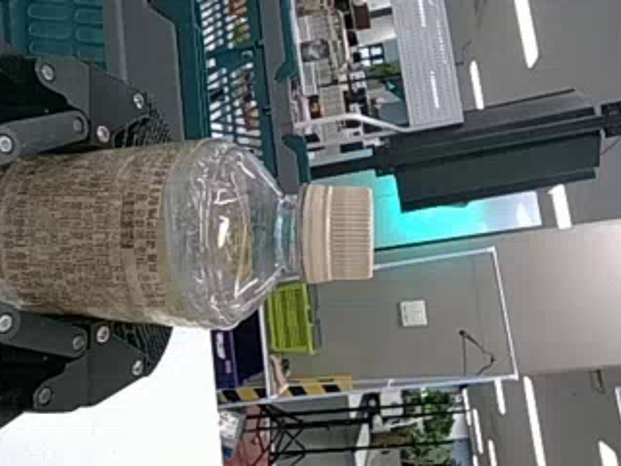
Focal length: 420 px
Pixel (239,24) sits 0.6 m from the camera.
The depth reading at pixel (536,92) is 4.0 m.
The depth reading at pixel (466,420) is 4.2 m.
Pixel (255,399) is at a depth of 2.3 m.
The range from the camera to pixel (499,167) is 1.5 m.
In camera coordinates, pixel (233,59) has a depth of 0.6 m.
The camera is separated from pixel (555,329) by 2.0 m.
